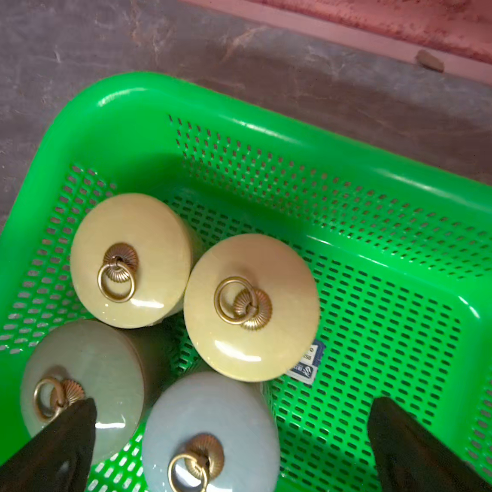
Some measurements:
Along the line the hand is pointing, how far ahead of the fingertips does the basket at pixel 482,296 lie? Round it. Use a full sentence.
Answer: Along the gripper's pointing direction, the basket at pixel 482,296 lies ahead of the fingertips by 12 cm.
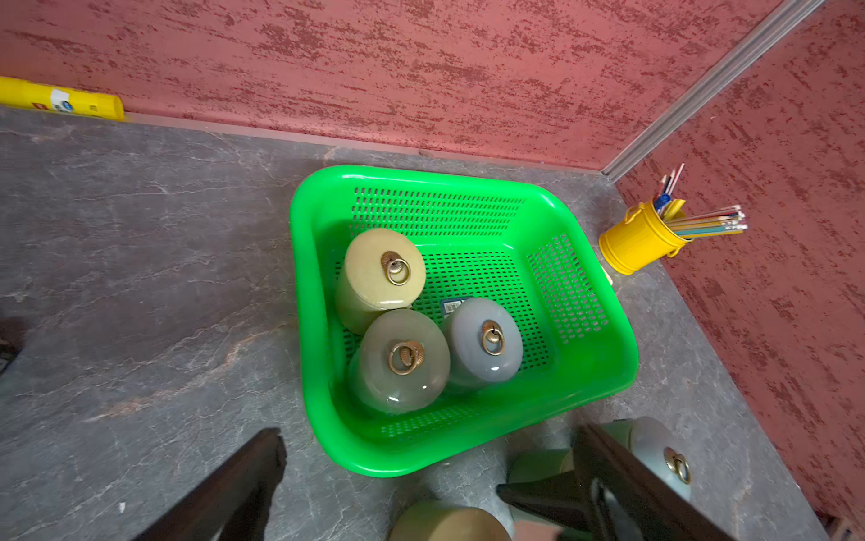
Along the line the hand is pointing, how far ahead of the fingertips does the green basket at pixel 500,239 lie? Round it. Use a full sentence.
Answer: Along the gripper's pointing direction, the green basket at pixel 500,239 lies ahead of the fingertips by 39 cm.
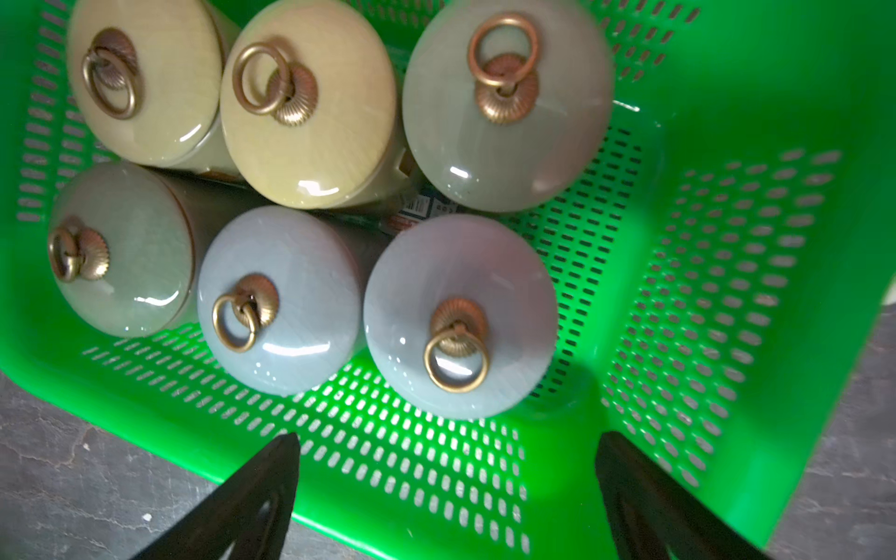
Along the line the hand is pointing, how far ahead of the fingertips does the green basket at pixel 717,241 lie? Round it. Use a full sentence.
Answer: Along the gripper's pointing direction, the green basket at pixel 717,241 lies ahead of the fingertips by 7 cm.
